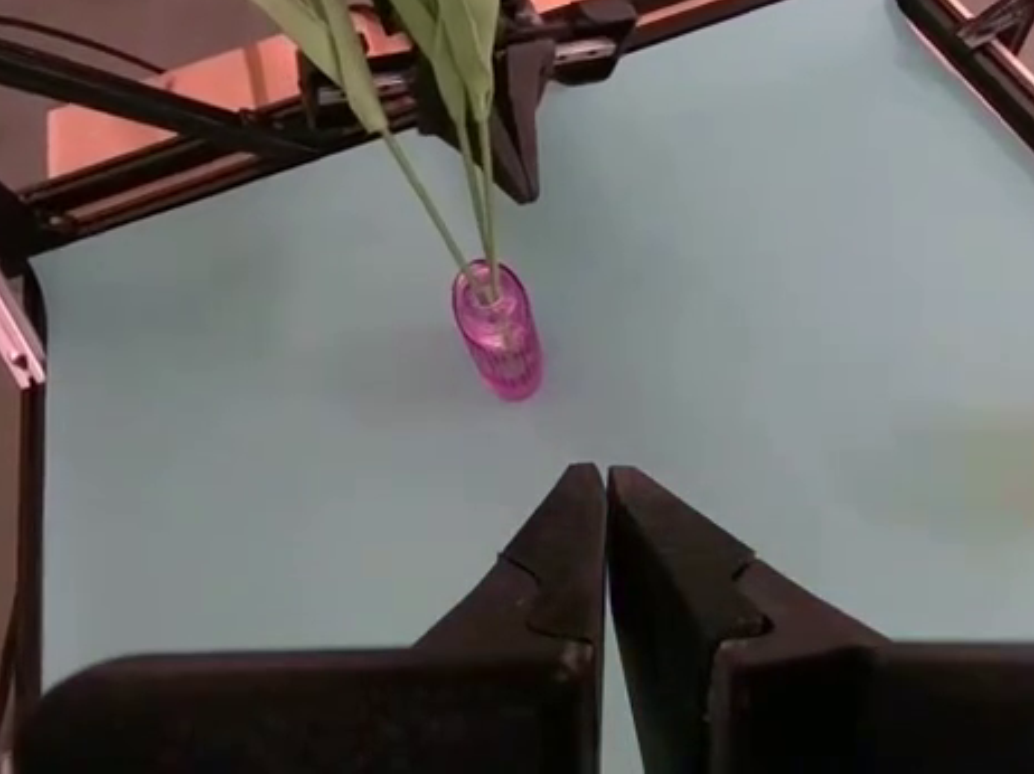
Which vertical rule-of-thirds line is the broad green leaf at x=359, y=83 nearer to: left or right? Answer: Left.
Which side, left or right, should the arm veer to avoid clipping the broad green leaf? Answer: Right.
